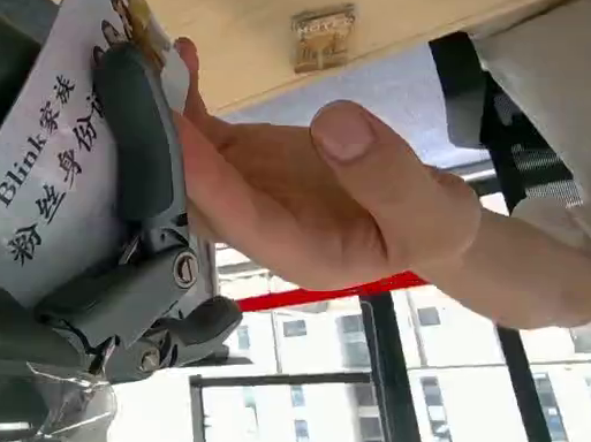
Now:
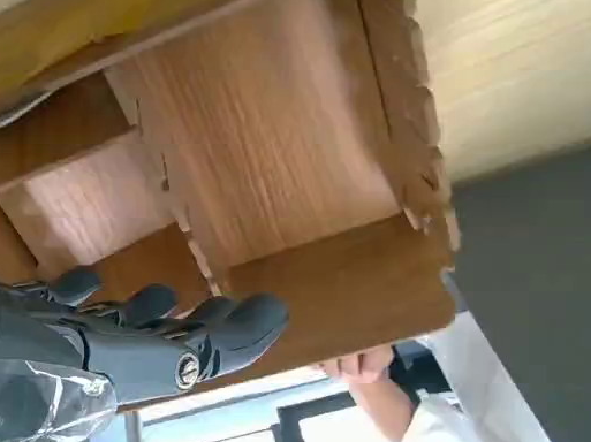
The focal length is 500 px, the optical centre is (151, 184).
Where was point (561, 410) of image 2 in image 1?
out of view
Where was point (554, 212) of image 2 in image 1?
out of view
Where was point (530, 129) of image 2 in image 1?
out of view
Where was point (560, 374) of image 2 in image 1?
out of view
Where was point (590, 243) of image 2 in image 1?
out of view
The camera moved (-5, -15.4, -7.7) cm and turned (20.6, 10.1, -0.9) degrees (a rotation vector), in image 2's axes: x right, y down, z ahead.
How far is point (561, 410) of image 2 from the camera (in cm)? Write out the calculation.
Match in image 1: out of view, so can't triangulate
Depth ~ 26.8 cm
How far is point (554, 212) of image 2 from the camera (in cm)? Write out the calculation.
Match in image 1: out of view, so can't triangulate
Depth ~ 33.8 cm
